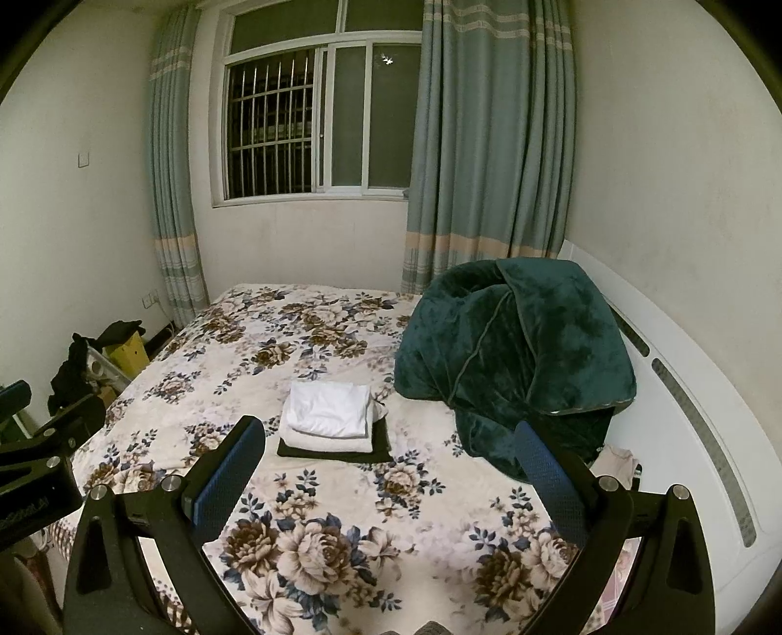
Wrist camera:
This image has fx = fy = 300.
(1) Does a 20 centimetres opening suffice to grasp the smooth white garment across its width? (yes/no)
Solution: No
(2) Tell me how far into the scene the smooth white garment sits, measured from the camera. Measure in cm. A rough figure will do. Say it as you would aloud.
Solution: Ninety-four centimetres
(3) The flat black rectangle — depth? Measure in cm. A rough figure will do. Say it as you would aloud.
Solution: Ninety-five centimetres
